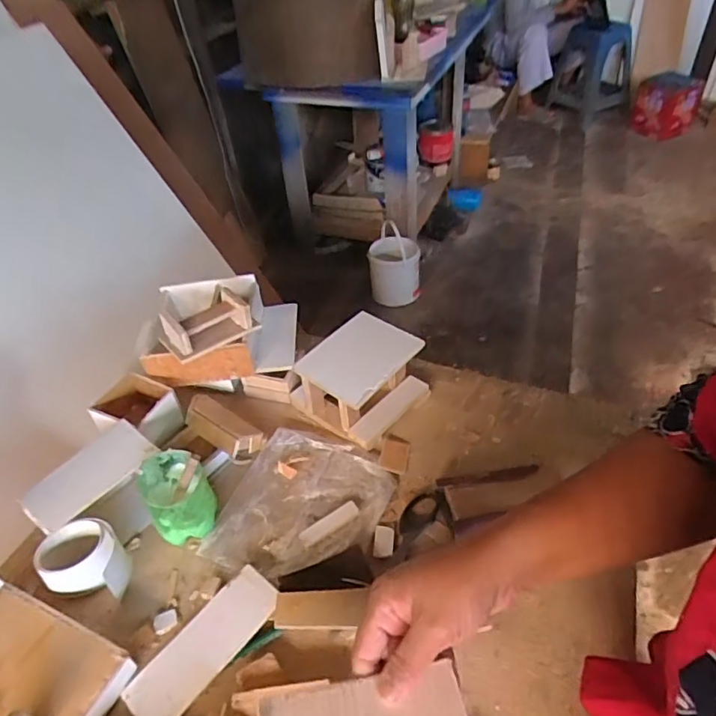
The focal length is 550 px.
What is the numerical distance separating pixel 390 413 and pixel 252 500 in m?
0.178

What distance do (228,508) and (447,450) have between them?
233 mm

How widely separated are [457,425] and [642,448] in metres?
0.243

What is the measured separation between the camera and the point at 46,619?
44.0cm

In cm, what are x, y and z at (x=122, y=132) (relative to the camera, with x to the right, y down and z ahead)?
(-53.1, -50.8, 123.4)

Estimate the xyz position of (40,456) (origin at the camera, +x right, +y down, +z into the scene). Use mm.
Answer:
(-547, 170, 943)

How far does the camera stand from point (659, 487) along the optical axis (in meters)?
0.361

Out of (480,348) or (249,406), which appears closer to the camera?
(249,406)

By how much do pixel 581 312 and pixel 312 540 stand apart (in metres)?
2.038

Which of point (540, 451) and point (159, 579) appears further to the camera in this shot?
point (540, 451)

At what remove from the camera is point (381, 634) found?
0.359 meters

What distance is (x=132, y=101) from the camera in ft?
5.201

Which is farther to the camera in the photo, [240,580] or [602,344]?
[602,344]

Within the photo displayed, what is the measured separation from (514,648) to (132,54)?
7.748 ft

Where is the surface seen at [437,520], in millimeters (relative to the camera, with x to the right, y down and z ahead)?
(74, 152, 512)

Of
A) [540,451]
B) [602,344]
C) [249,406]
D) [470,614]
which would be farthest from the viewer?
[602,344]

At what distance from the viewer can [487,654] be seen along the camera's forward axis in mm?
424

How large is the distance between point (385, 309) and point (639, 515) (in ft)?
8.175

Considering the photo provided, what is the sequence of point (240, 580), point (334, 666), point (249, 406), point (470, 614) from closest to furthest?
point (470, 614) < point (334, 666) < point (240, 580) < point (249, 406)

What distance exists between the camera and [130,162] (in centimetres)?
127.8

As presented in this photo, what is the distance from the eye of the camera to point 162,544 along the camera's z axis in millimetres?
509

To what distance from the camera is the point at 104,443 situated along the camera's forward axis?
1.740ft

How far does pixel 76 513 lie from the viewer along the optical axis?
1.564 ft
